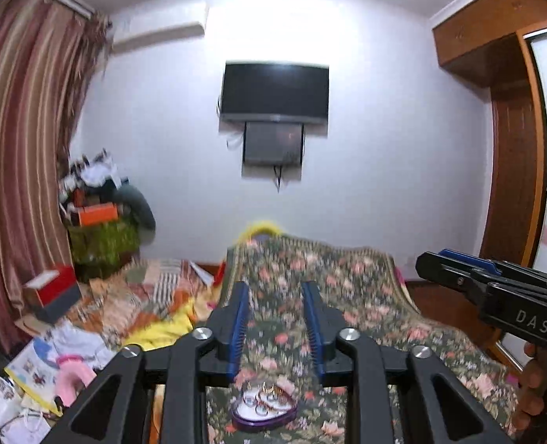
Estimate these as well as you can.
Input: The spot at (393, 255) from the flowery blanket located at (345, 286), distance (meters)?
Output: Around 1.21 m.
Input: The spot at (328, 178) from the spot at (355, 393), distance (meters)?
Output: Around 1.72 m.
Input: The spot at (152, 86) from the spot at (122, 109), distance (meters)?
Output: Around 0.32 m.
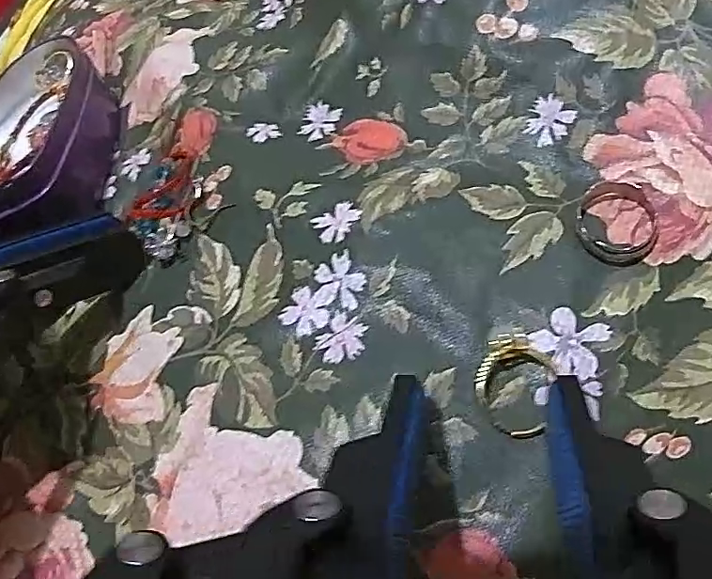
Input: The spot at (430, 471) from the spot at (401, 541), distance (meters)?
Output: Around 0.05 m.
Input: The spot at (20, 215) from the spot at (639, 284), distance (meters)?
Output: Around 0.19 m.
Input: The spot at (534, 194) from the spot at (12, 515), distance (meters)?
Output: Around 0.18 m.
